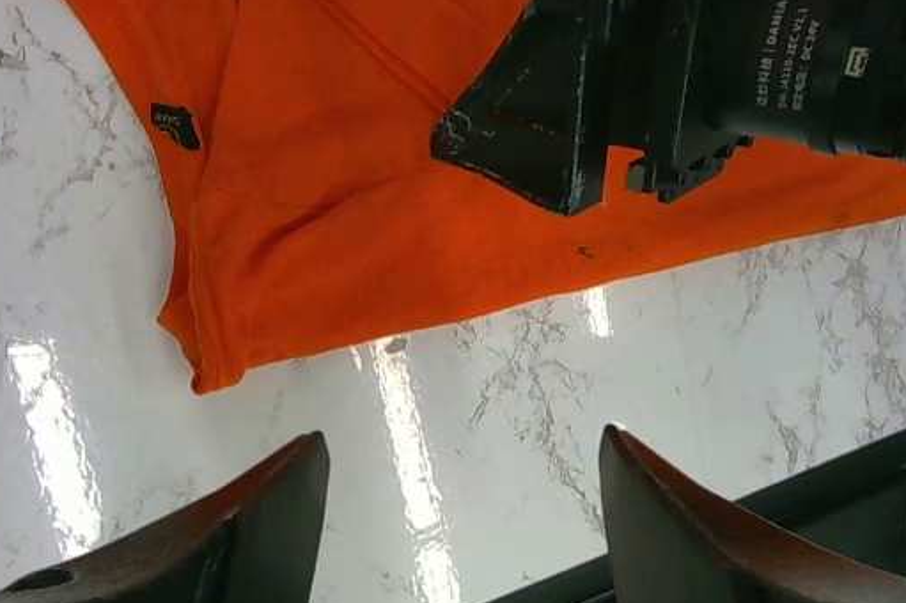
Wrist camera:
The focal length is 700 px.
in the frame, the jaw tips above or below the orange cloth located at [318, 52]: Below.
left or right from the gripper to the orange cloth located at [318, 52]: Left.
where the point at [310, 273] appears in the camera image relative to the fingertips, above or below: Above.
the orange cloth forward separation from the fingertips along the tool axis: 21.6 cm.
